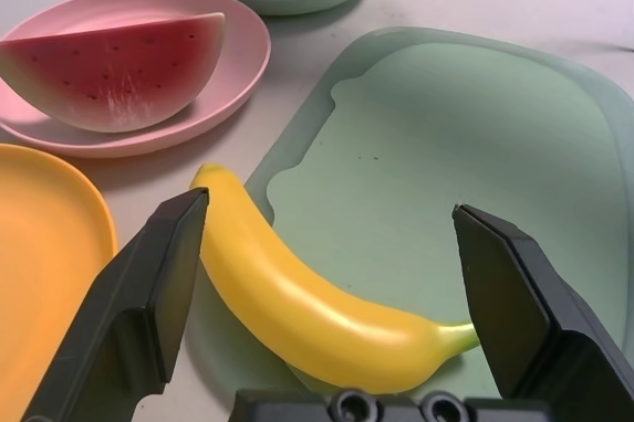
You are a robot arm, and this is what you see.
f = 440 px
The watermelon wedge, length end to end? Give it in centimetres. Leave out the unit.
11.3

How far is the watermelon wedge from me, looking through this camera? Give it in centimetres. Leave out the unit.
25.1

